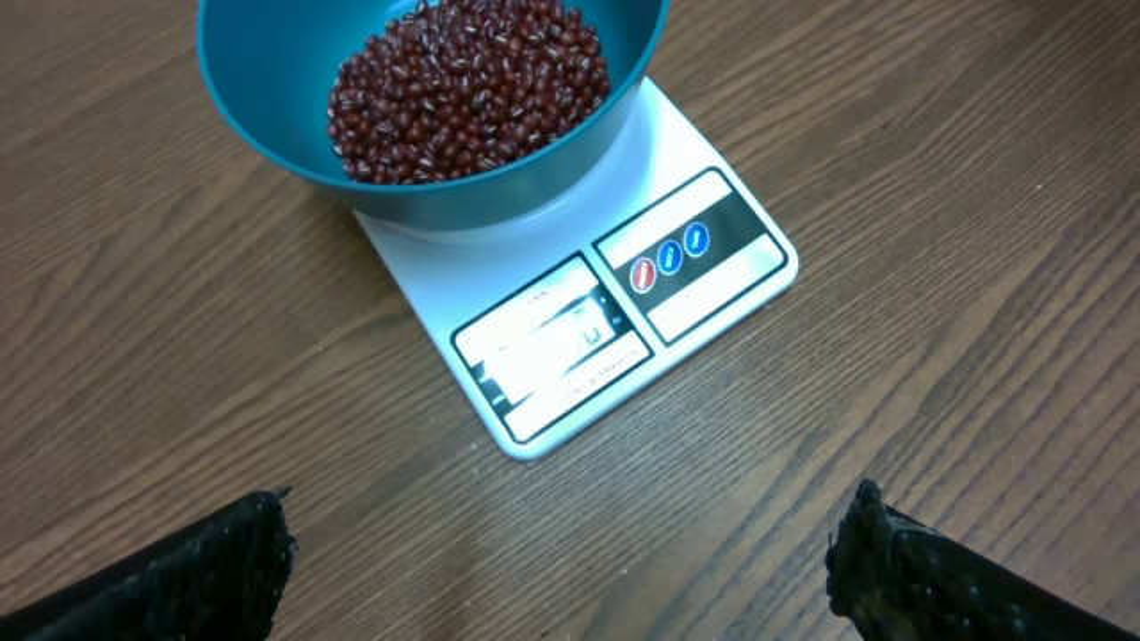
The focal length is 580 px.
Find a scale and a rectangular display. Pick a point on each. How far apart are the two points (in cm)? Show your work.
Scale: pixel (572, 296), depth ≈ 24.9 cm
Rectangular display: pixel (553, 346), depth ≈ 24.4 cm
Offset in the image plane ≈ 2.3 cm
Depth offset = 24.9 - 24.4 = 0.5 cm
Distance = √(offset in the image plane² + depth offset²) = √(2.3² + 0.5²) = 2.4 cm
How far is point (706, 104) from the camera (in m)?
0.299
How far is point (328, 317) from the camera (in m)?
0.274
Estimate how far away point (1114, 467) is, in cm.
22.9
